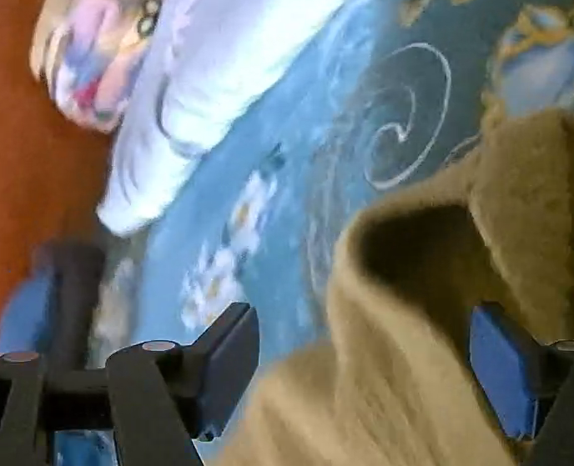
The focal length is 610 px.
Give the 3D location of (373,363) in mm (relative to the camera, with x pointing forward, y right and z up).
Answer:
(219, 30, -47)

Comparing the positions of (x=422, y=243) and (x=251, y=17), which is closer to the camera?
(x=422, y=243)

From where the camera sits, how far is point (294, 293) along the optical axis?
15.41 inches

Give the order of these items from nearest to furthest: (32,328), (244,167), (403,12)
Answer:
(403,12)
(244,167)
(32,328)

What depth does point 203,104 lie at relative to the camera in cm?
58.6

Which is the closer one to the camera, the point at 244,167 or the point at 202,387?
the point at 202,387

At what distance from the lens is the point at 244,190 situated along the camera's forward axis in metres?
0.541

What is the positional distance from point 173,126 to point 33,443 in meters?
0.591

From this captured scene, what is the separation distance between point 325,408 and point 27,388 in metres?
0.178

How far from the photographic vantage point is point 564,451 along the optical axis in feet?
0.215

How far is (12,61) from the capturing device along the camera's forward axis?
4.609 feet

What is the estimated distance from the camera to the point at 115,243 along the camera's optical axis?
3.669 ft

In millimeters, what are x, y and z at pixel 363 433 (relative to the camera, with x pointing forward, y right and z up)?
(220, 26, -74)

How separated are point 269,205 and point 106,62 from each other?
0.890 meters

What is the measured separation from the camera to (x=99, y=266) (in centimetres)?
112.8

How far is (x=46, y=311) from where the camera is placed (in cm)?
105.4

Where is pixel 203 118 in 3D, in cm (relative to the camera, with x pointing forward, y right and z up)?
(60.1, -8.2, 11.0)

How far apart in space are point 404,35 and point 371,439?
0.762 ft

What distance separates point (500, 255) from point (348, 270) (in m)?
0.054

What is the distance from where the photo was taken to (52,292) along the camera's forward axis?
3.519 feet

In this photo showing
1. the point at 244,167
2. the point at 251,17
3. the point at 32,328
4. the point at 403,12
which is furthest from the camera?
the point at 32,328

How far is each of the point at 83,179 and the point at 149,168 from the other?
74.5 centimetres
